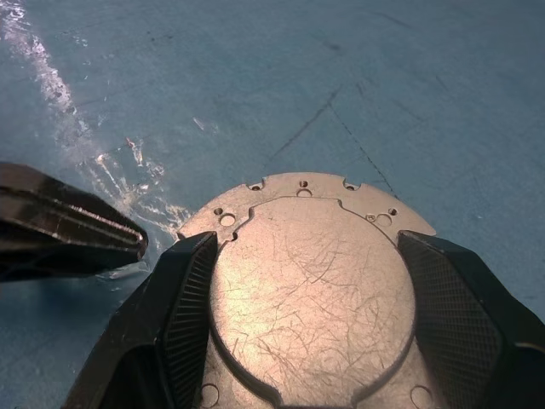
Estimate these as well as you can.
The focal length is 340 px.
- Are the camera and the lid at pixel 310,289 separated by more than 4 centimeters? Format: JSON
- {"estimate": true}
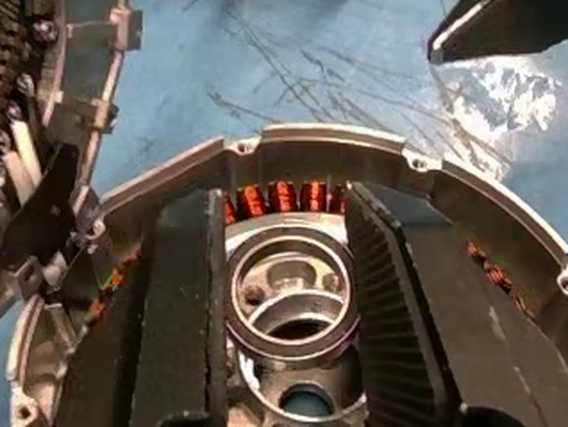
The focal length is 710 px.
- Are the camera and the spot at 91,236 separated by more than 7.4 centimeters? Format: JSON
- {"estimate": true}
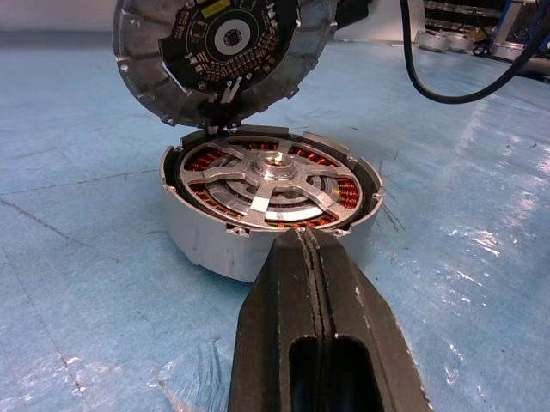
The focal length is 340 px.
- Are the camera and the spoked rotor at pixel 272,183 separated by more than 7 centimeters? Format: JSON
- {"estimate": true}
